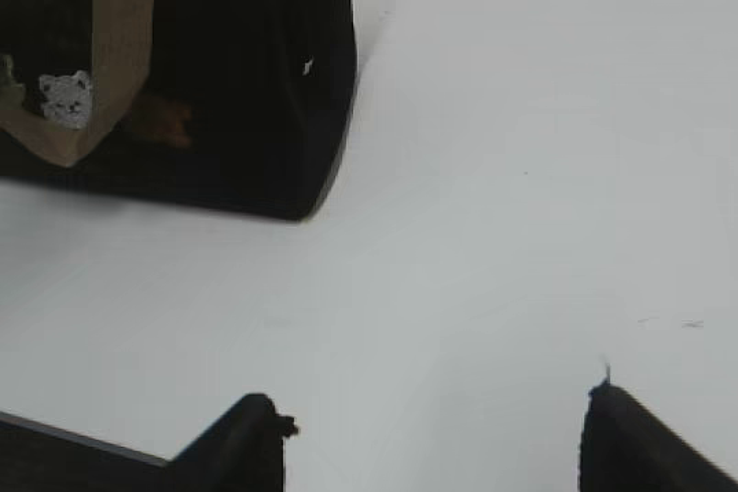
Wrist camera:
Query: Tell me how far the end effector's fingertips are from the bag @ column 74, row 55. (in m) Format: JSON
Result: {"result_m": 0.321}
